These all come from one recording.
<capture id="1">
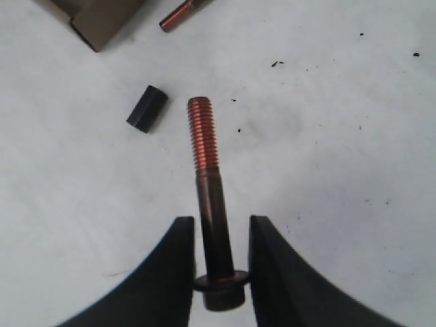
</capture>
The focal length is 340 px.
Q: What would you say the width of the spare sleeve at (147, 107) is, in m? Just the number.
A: 0.02
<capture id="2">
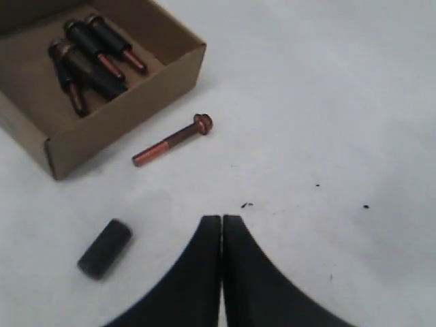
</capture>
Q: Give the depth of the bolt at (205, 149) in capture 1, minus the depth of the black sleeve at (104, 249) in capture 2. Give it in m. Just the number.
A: -0.10
